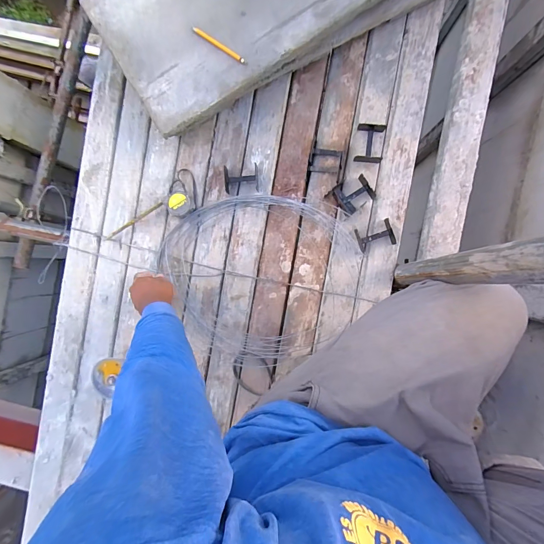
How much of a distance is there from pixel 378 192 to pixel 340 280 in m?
0.230

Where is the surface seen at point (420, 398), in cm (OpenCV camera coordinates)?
(19.2, 16.4, 41.9)

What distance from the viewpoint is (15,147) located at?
1.698 meters

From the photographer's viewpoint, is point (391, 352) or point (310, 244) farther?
point (310, 244)

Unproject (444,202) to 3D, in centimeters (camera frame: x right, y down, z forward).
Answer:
(40.4, -16.4, 76.3)

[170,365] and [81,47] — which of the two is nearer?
[170,365]

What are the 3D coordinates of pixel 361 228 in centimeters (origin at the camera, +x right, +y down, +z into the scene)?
(21.2, -10.3, 77.4)

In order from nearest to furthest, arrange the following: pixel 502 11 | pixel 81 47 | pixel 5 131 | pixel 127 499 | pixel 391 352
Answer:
pixel 127 499
pixel 391 352
pixel 502 11
pixel 81 47
pixel 5 131

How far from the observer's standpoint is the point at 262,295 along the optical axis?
795 mm

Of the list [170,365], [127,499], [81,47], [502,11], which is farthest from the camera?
[81,47]

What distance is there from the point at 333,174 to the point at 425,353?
482mm

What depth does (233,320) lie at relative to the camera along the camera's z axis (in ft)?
2.597

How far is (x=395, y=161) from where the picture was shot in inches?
30.27

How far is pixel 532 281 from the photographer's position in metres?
0.317

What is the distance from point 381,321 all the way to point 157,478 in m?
0.400

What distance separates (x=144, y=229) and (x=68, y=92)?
895mm

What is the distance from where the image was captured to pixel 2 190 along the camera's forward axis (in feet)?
5.451

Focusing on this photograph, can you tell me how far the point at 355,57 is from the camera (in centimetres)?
78.3

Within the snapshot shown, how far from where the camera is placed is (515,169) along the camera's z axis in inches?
39.17

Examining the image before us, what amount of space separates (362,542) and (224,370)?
0.617 m

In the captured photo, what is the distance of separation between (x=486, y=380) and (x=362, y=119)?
61.5cm

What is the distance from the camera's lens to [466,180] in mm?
761

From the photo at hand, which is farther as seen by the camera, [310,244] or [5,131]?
[5,131]
